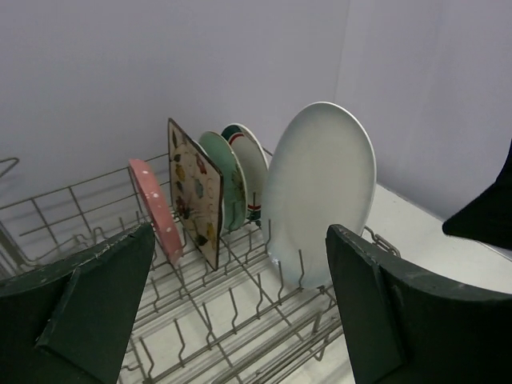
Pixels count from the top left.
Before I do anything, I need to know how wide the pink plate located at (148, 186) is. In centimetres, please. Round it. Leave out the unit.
3
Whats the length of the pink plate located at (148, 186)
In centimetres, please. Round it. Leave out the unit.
18
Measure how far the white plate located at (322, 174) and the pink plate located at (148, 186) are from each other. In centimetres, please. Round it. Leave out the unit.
26
